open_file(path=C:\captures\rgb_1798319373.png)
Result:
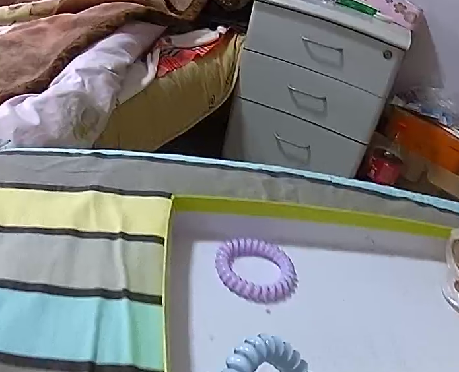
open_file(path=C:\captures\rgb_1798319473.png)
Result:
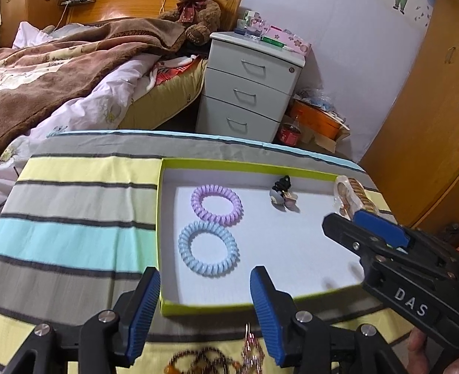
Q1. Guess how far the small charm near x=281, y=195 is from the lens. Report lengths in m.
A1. 0.263 m

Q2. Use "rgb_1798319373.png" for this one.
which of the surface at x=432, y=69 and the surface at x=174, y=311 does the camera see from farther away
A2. the surface at x=432, y=69

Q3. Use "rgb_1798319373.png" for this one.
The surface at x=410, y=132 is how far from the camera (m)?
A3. 1.160 m

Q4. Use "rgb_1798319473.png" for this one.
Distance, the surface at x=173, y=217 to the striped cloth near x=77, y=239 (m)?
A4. 0.096 m

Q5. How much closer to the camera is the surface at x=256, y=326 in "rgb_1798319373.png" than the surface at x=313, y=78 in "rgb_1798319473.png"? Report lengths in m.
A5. 0.972 m

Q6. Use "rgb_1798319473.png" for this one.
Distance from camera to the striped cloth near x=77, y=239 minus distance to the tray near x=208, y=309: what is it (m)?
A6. 0.029 m

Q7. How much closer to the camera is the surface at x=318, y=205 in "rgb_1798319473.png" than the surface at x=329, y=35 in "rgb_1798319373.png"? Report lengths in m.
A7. 0.637 m

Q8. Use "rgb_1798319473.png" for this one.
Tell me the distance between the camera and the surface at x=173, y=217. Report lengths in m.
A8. 0.217 m

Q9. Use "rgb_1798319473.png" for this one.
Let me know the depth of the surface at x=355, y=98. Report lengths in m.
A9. 1.186 m

